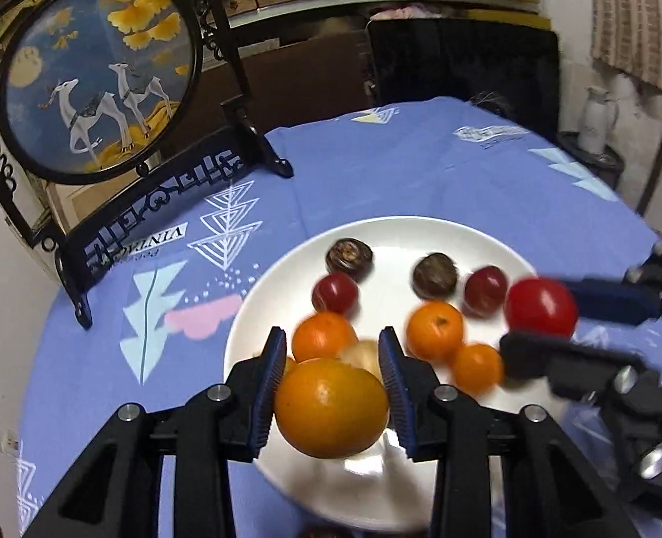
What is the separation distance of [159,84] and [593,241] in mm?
575

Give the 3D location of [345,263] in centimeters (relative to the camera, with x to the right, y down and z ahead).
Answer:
(1.2, -0.4, 26.3)

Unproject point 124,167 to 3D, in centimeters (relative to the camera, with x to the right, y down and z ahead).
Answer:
(-28.0, -13.5, 32.7)

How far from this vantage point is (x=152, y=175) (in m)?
0.36

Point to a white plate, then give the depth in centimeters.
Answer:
(440, 236), 27.0 centimeters

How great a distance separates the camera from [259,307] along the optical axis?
24.7 centimetres

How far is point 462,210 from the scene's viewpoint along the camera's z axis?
324 mm

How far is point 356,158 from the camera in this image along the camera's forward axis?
447 millimetres

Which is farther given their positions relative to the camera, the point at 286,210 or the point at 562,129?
the point at 562,129

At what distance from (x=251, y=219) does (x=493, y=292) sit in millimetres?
303

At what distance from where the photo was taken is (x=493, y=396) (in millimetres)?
181

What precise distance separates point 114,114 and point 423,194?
41.7 centimetres

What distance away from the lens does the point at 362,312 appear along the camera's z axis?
25.3 centimetres

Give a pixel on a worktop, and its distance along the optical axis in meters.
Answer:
[375, 167], 0.419 meters

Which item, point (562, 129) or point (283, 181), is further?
point (562, 129)

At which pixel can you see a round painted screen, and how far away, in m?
[100, 78], 0.245 m

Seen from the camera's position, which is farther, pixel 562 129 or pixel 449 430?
pixel 562 129

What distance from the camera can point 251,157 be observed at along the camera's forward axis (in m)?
0.47

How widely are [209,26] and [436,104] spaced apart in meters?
0.47

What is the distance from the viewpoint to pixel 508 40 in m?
0.83

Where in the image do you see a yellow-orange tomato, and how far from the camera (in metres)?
[332, 407], 0.083 metres
